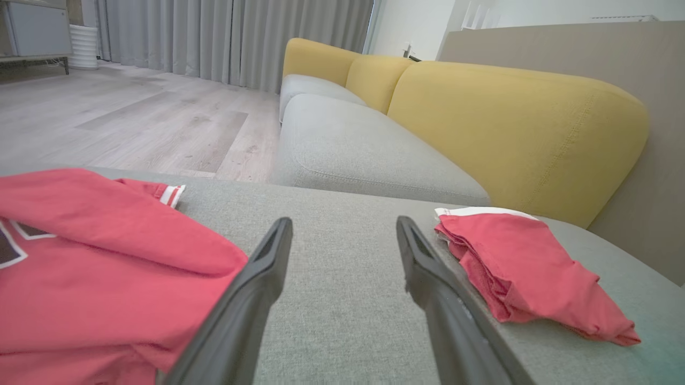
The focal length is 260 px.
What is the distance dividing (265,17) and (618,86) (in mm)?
3251

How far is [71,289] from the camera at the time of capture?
141 millimetres

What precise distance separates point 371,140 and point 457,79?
54.1 cm

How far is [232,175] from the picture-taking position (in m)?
1.148

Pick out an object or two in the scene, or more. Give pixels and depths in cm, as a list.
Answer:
- yellow backrest (514, 123): 74.0 cm

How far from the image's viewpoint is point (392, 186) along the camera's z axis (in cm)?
61.0

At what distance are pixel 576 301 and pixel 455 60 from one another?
1.677 m

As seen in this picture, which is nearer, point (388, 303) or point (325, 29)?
point (388, 303)

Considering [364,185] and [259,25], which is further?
[259,25]

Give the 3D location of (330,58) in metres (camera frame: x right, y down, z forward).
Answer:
(-0.116, -1.399, 2.481)

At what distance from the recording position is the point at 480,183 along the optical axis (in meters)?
0.820

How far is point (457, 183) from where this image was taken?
0.688 meters

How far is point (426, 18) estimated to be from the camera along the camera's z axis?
185.3 cm

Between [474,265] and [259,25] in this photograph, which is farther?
[259,25]

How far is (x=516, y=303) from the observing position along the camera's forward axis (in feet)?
0.703

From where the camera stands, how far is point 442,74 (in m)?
1.128

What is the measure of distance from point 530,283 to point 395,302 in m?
0.125

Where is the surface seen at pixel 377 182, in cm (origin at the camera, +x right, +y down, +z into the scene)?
(7.9, -5.2, 60.1)
